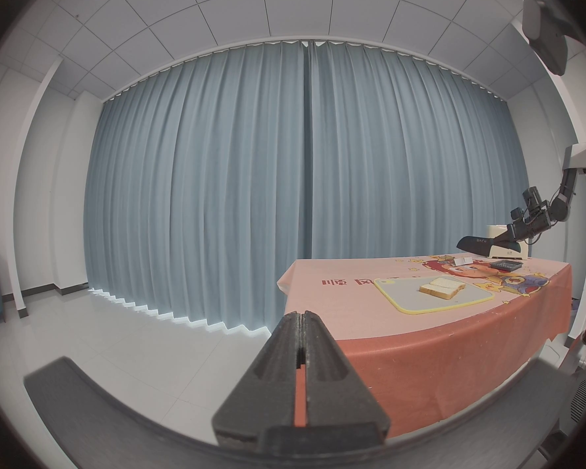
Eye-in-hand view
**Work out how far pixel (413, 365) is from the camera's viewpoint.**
0.5 feet

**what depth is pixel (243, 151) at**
4.1 feet

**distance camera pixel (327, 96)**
3.9 feet

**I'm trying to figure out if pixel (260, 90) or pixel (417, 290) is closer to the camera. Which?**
pixel (417, 290)

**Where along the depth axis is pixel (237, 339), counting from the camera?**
4.1 feet

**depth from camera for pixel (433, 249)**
4.0 feet

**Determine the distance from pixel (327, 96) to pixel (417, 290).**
5.1 feet

